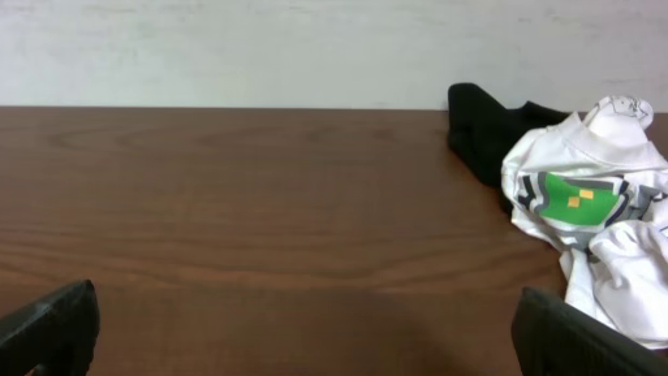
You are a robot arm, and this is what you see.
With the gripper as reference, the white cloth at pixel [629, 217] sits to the right.
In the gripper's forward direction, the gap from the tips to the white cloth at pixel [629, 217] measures 8 in.
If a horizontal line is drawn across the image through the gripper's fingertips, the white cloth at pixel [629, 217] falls above it.
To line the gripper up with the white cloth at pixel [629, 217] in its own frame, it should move 10 in right and 4 in down.
